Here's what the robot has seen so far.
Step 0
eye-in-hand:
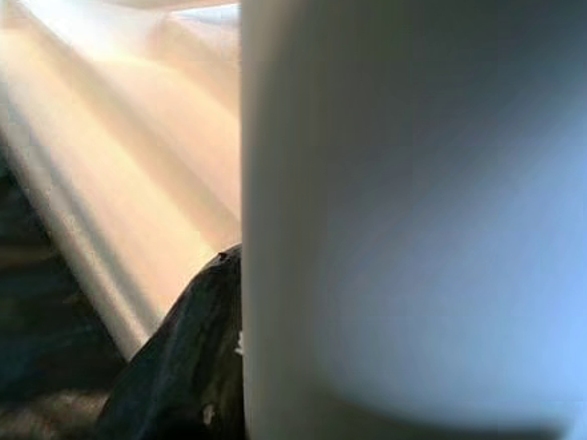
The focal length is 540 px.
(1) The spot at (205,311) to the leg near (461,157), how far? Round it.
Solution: As the crow flies, the spot at (205,311) to the leg near (461,157) is 4 cm.
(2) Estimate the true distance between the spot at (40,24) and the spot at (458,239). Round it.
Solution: The vector from the spot at (40,24) to the spot at (458,239) has a length of 34 cm.
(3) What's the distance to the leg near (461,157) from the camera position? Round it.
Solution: From the lens, the leg near (461,157) is about 5 cm away.
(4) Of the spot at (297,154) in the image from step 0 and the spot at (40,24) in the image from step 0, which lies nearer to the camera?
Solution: Depth-wise, of the spot at (297,154) in the image from step 0 and the spot at (40,24) in the image from step 0, the nearer is the spot at (297,154) in the image from step 0.
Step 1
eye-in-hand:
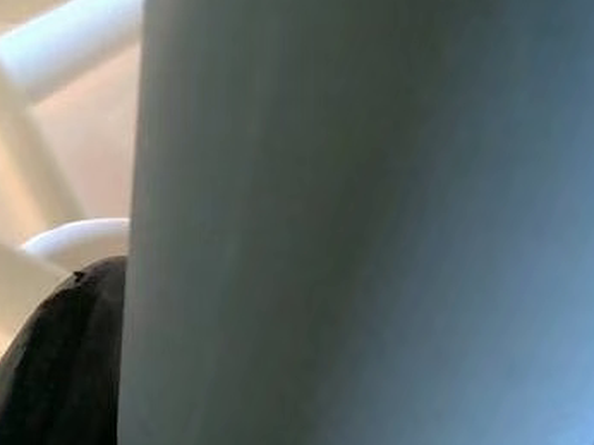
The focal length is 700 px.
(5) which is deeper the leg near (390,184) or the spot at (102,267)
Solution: In terms of distance to the camera, between the leg near (390,184) and the spot at (102,267) the larger belongs to the spot at (102,267).
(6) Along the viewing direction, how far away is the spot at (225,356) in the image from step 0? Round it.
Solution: The camera is separated from the spot at (225,356) in the image from step 0 by 6 cm.
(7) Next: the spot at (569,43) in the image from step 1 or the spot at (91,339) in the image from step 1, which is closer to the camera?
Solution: From the camera's viewpoint, the closer of the spot at (569,43) in the image from step 1 and the spot at (91,339) in the image from step 1 is the spot at (569,43) in the image from step 1.
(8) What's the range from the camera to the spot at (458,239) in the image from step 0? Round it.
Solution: The z-distance from the camera to the spot at (458,239) in the image from step 0 is 5 cm.
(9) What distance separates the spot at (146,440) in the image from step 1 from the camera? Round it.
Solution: In camera coordinates, the spot at (146,440) in the image from step 1 has a depth of 6 cm.
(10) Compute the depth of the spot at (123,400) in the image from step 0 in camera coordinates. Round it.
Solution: The range from the camera to the spot at (123,400) in the image from step 0 is 6 cm.
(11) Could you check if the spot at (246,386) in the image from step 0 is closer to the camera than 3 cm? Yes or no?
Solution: No
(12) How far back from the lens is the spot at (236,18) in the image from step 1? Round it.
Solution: In camera coordinates, the spot at (236,18) in the image from step 1 has a depth of 5 cm.
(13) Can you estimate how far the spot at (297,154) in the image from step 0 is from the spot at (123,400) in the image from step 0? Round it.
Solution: The distance from the spot at (123,400) in the image from step 0 to the spot at (297,154) in the image from step 0 is 3 cm.
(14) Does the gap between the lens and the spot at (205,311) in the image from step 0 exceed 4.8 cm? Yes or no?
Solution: Yes
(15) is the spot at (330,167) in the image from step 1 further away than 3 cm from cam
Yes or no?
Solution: Yes
